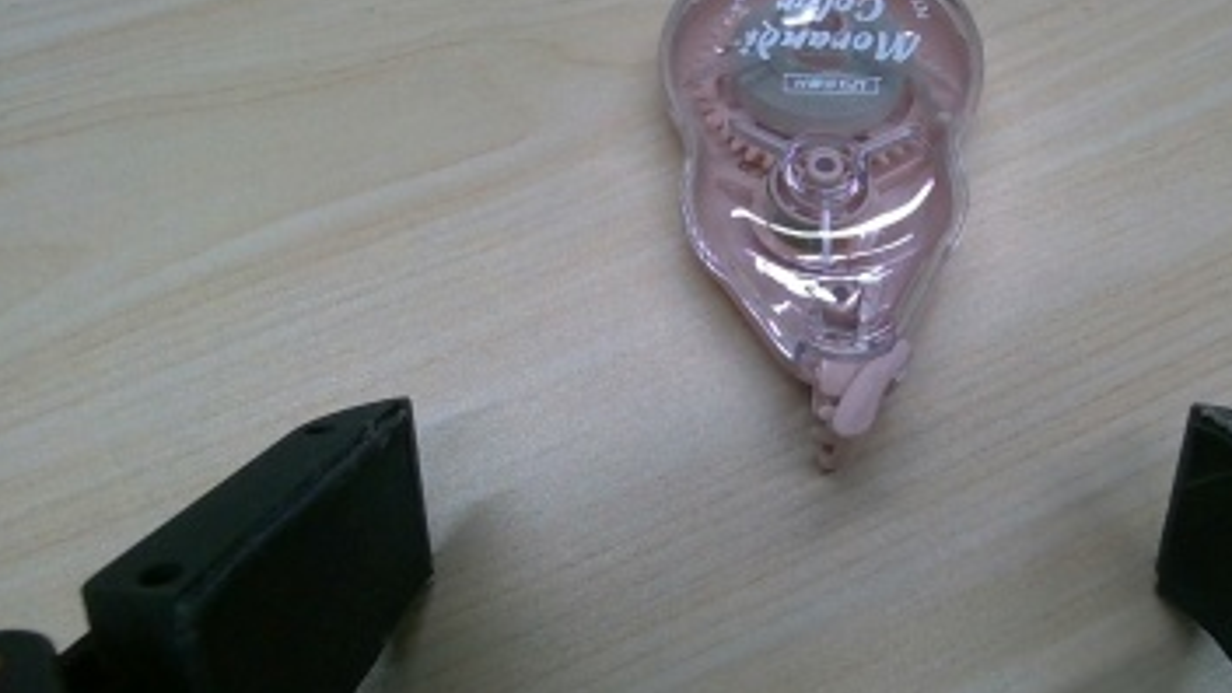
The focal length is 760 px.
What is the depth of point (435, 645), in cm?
9.4
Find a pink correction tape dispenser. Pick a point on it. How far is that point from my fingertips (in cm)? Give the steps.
Where the fingertips would meet: pixel (789, 443), depth ≈ 11.4 cm
Pink correction tape dispenser: pixel (820, 64), depth ≈ 11.8 cm
Ahead = object depth - fingertip depth = 11.8 - 11.4 = 0.4 cm
Right of the fingertips ≈ 0.5 cm
Down from the fingertips ≈ -5.9 cm
Straight-line distance = √(ahead² + right² + down²) = √(0.4² + 0.5² + (-5.9)²) = 5.9 cm
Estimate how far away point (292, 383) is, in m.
0.110
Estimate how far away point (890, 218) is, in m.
0.109
